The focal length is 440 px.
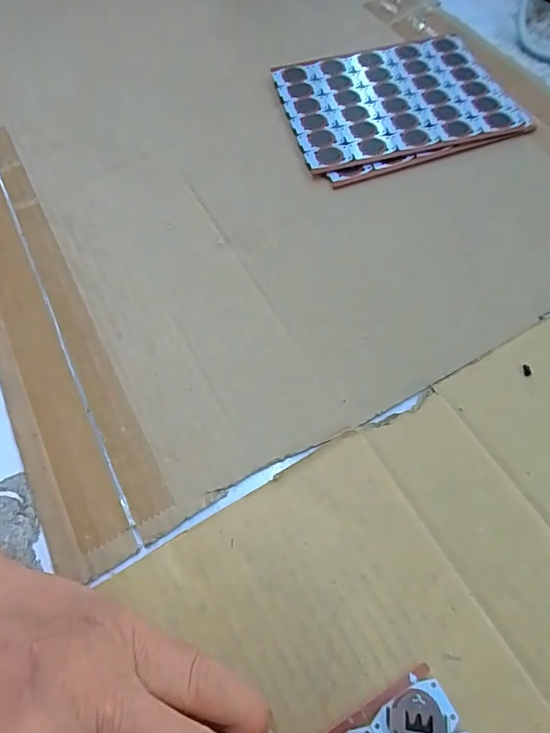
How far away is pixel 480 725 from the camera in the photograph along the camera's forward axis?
16.7 cm

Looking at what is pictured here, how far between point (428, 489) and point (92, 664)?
0.148 meters

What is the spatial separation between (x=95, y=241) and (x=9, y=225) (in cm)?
6.3

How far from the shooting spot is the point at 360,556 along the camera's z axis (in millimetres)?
193

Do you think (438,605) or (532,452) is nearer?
(438,605)

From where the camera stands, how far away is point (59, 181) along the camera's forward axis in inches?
11.62

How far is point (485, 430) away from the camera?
0.702 ft

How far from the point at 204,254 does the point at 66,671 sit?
0.210 m

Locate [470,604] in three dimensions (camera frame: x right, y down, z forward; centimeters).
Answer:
(8.0, 9.7, 18.5)

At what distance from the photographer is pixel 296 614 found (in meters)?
0.184

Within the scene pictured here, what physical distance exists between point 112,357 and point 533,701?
23.5 cm

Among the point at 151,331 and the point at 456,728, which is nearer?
the point at 456,728

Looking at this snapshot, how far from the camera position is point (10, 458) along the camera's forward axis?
21.8 centimetres

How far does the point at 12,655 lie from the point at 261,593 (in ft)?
0.297

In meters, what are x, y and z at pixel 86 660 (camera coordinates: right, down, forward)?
(-0.059, 0.092, 0.141)

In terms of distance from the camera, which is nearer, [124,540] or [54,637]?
[54,637]

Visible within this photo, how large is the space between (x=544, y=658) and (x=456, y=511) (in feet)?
0.194

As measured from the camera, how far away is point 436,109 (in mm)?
315

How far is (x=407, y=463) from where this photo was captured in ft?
0.693

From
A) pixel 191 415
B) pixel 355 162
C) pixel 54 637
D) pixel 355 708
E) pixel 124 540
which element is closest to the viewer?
pixel 54 637

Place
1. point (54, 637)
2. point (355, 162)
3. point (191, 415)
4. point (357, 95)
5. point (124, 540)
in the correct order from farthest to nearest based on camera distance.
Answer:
point (357, 95) > point (355, 162) > point (191, 415) > point (124, 540) > point (54, 637)

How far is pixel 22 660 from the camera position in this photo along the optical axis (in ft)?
0.464

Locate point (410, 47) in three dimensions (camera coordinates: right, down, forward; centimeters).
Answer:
(10.7, -25.2, 34.6)
